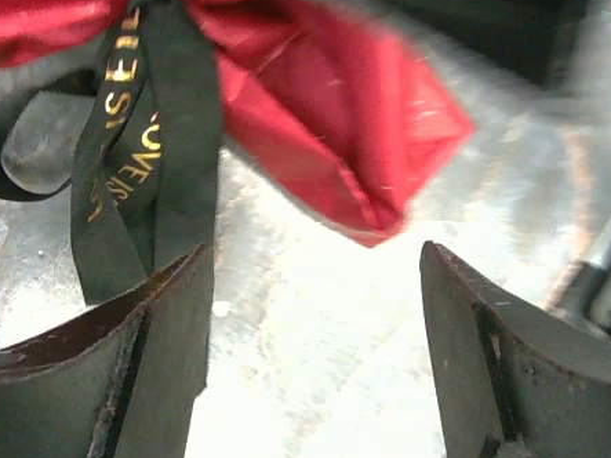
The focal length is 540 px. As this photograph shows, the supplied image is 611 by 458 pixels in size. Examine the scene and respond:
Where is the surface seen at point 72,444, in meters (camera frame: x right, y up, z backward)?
(-0.030, -0.027, -0.071)

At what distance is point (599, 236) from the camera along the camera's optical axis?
0.31m

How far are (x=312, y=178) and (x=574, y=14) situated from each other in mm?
162

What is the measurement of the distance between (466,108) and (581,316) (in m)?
0.14

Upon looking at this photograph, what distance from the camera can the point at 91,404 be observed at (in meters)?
0.08

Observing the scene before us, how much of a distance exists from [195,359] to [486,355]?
71 millimetres

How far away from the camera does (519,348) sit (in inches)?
3.19

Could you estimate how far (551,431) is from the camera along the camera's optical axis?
0.220ft

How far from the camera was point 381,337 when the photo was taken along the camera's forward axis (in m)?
0.28

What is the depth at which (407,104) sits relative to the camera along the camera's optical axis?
18.9cm

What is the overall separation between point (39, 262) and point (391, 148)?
0.15 m

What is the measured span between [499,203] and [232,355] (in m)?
0.16

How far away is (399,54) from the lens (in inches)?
7.03

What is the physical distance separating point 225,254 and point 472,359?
0.16 m

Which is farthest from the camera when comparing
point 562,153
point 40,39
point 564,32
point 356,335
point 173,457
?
point 562,153

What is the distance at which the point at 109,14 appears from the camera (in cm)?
17.5

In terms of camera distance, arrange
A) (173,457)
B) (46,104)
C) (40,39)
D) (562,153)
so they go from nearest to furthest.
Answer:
(173,457)
(40,39)
(46,104)
(562,153)

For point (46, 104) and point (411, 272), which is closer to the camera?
point (46, 104)

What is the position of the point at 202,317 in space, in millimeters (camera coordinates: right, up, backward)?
(-26, -22, -139)

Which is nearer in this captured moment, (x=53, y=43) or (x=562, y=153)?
(x=53, y=43)

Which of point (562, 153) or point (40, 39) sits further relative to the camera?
point (562, 153)

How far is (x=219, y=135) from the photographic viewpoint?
0.633 ft

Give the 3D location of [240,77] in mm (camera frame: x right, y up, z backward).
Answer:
(-23, 54, -191)
